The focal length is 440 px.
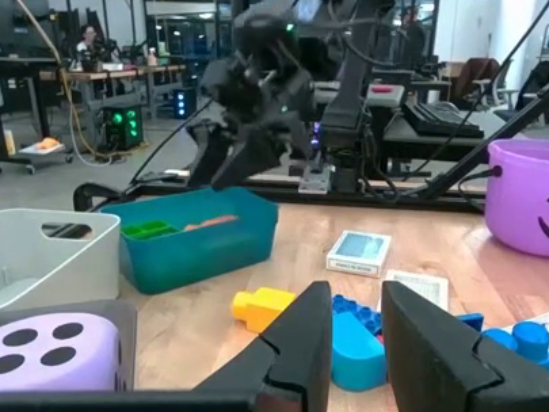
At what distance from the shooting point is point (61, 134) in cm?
483.4

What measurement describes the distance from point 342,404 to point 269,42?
1.243ft

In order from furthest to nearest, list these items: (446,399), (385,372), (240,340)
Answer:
(240,340) > (385,372) > (446,399)

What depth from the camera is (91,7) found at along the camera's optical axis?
4767 mm

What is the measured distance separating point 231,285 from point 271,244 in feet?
0.260

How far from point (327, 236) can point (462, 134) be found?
58.1 cm

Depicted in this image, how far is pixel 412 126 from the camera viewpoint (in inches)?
43.58

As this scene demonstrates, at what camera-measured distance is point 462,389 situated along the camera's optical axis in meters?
0.058

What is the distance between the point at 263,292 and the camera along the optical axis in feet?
1.372

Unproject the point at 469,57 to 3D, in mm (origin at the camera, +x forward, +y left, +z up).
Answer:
(4625, -2119, 1612)

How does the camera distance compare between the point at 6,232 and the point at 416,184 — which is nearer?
the point at 6,232

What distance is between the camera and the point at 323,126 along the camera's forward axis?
73.5 centimetres

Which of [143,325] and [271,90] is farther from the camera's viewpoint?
[271,90]

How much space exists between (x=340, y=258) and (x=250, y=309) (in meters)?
0.159

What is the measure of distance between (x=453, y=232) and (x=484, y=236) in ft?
0.146

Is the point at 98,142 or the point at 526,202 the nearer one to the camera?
the point at 526,202

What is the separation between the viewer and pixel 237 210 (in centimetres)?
60.2

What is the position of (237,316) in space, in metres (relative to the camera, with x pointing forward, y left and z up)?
(0.417, 0.034, -0.104)

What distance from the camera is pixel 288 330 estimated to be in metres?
0.077

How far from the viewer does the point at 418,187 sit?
759 mm

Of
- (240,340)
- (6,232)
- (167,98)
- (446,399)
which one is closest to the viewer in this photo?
(446,399)

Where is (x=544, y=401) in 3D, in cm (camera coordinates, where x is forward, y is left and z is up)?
(4.0, -2.7, -1.9)

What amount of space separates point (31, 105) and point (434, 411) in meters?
5.056
